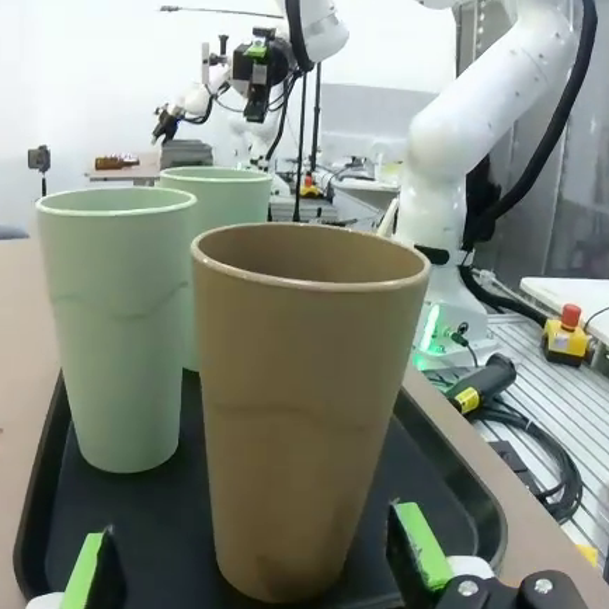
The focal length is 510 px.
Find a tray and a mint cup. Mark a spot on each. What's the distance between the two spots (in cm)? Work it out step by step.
Tray: pixel (180, 605), depth ≈ 20.0 cm
Mint cup: pixel (115, 243), depth ≈ 21.0 cm
Difference in the image plane ≈ 16.0 cm
Depth difference = 21.0 - 20.0 = 1.0 cm
Distance = √(difference in the image plane² + depth difference²) = √(16.0² + 1.0²) = 16.0 cm
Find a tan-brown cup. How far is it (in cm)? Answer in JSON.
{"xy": [309, 309], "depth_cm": 13.6}
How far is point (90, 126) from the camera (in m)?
2.741
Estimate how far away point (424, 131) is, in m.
0.626
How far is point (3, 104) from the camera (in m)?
2.543
